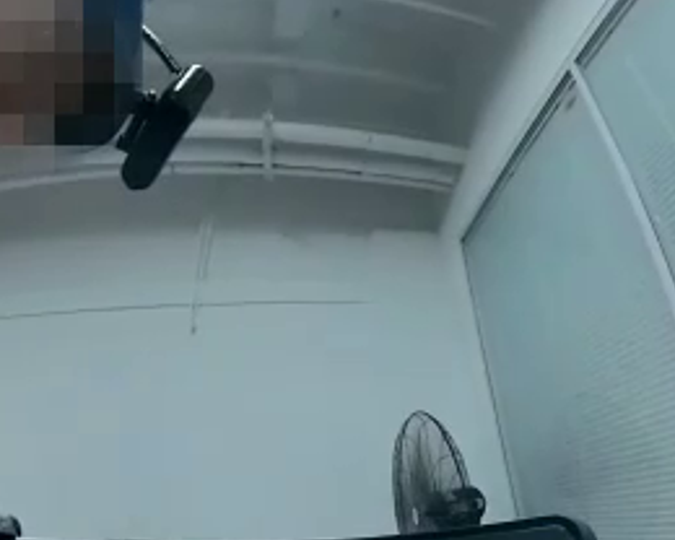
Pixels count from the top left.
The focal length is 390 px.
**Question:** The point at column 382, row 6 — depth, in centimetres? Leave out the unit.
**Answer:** 220

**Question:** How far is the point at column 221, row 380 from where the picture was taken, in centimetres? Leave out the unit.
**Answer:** 183

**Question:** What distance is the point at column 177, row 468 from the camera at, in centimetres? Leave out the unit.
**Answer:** 163

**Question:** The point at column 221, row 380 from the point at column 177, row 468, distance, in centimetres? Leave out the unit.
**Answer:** 41

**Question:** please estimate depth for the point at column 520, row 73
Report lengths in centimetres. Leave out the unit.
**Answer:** 148

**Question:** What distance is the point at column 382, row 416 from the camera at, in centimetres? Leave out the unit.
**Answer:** 173

